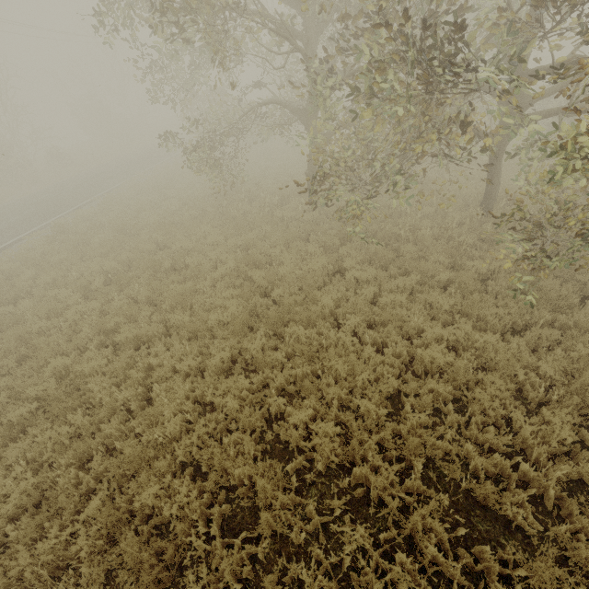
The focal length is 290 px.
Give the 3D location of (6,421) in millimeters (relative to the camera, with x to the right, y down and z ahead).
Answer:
(-5665, 2511, 5801)

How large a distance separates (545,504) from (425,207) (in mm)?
9460

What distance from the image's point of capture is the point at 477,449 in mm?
4754

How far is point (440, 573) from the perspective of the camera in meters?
3.73

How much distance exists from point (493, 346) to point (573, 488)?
2.42m

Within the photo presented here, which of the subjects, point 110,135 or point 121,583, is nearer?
point 121,583

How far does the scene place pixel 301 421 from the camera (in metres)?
5.24

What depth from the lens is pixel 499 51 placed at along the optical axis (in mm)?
4227

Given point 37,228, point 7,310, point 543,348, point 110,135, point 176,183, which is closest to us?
point 543,348

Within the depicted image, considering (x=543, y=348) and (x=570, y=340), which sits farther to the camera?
(x=543, y=348)

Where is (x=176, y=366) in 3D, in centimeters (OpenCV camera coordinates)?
(-253, 155, 630)

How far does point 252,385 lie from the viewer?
5.98 metres

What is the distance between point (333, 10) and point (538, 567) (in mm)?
14477

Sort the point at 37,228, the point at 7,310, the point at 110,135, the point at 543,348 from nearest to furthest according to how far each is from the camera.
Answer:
the point at 543,348 < the point at 7,310 < the point at 37,228 < the point at 110,135

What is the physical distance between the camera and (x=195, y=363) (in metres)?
6.64

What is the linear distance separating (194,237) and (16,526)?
30.6 ft

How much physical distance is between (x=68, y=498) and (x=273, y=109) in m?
15.2

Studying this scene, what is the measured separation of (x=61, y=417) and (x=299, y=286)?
6216 millimetres

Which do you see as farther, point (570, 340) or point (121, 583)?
point (570, 340)

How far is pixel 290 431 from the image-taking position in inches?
201

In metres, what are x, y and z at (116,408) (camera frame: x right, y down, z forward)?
(-3.70, 2.36, 6.11)

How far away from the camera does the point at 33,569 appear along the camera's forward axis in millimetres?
3861

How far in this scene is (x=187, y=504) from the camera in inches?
171
